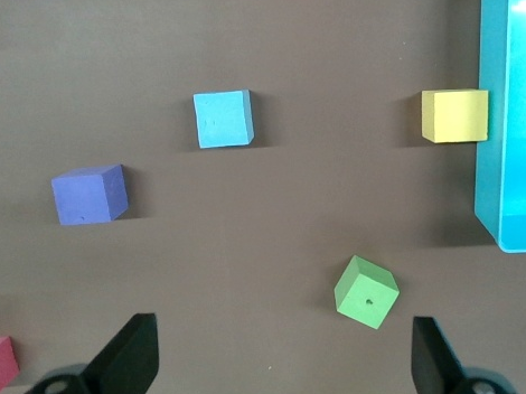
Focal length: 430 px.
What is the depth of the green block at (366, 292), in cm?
57.6
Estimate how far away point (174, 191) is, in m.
0.582
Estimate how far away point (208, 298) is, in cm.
61.5
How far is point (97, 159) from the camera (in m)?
0.570
